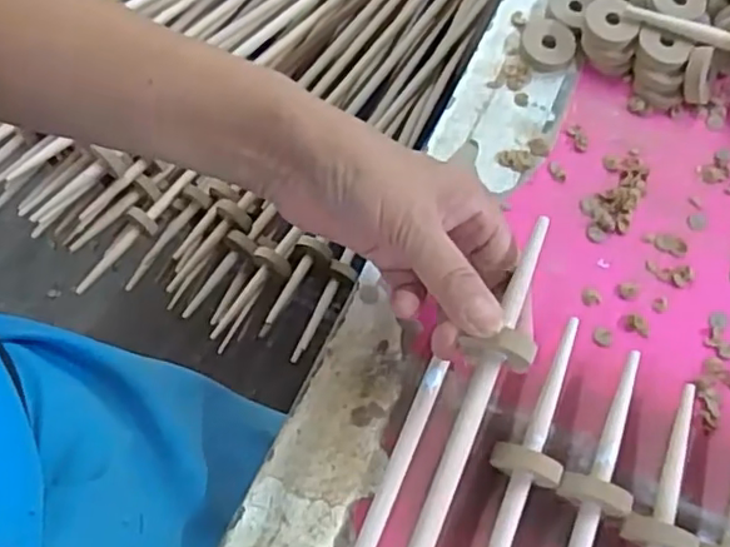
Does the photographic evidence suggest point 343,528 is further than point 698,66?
No

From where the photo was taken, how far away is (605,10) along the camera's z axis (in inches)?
18.13

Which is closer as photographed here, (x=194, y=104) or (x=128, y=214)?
(x=194, y=104)

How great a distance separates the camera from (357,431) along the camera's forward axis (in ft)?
1.274

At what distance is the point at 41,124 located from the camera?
1.165 ft

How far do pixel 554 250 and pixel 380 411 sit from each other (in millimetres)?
139

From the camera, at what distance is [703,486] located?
1.263 ft

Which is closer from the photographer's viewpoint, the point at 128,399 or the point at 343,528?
the point at 343,528

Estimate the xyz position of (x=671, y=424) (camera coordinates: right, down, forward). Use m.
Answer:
(0.165, 0.082, 0.390)

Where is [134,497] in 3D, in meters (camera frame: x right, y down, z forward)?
(-0.119, 0.116, 0.372)

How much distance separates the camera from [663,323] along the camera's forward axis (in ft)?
1.369

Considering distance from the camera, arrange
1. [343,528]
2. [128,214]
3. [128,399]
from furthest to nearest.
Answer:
[128,214] > [128,399] > [343,528]

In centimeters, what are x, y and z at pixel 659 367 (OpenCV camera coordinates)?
(16.5, 5.3, 40.7)

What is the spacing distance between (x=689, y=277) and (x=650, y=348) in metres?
0.052

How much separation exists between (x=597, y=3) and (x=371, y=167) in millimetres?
237

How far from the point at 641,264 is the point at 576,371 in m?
0.078

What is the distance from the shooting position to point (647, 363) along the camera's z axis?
40.8 cm

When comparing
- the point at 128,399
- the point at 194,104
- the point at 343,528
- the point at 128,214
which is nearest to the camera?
the point at 194,104

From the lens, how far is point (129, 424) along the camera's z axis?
405mm

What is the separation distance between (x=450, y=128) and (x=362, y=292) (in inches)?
4.88

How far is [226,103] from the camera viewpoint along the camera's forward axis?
0.327 metres

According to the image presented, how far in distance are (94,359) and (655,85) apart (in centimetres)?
38.4

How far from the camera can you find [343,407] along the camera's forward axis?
39.2cm
